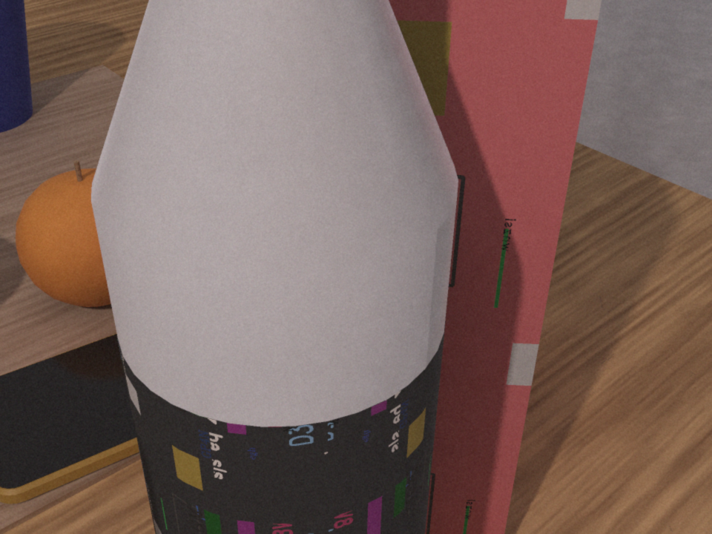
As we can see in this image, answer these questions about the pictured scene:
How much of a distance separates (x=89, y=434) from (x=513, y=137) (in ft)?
0.747

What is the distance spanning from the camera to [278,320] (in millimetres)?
155

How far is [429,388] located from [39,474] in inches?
8.21

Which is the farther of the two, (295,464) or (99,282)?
(99,282)

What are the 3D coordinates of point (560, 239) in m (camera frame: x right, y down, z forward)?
(0.118, -0.016, 0.498)

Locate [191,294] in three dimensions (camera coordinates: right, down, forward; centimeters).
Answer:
(-3.0, 0.5, 15.5)

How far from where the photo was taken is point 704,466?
36.0cm

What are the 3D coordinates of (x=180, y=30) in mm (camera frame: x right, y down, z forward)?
(-30, -40, 145)

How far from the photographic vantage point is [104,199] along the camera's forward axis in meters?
0.164

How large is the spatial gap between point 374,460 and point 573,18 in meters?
0.110

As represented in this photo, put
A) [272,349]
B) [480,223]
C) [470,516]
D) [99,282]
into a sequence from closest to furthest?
[272,349]
[480,223]
[470,516]
[99,282]

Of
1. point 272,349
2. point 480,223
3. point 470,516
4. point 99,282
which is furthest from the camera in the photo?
point 99,282

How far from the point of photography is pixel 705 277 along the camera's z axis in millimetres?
469

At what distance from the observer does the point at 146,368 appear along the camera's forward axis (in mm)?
176

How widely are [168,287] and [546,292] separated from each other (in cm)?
12.5

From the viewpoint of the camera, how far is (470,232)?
23.4 centimetres

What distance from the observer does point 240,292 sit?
15.2 centimetres

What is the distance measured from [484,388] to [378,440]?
0.091 meters

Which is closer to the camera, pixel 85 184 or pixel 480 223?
pixel 480 223

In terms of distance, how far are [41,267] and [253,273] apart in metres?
0.282

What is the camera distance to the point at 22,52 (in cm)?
57.7

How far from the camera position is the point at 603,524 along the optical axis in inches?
13.20
